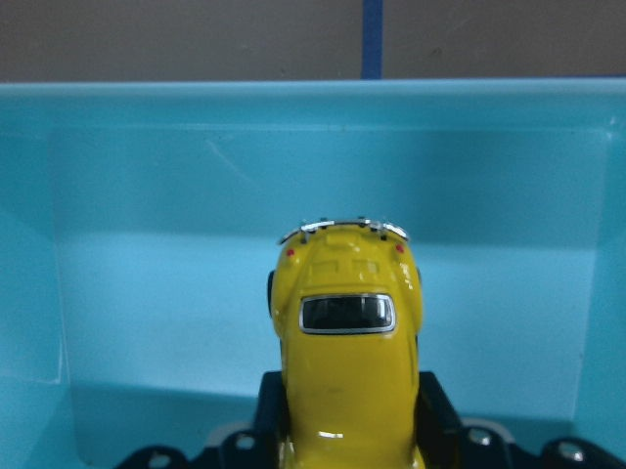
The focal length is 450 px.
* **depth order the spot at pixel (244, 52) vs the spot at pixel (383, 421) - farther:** spot at pixel (244, 52)
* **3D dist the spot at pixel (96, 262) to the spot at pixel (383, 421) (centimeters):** 21.2
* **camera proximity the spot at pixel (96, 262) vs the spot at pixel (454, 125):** spot at pixel (454, 125)
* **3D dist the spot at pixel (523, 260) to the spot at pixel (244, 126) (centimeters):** 16.4
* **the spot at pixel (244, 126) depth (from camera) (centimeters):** 24.2
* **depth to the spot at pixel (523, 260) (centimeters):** 23.7
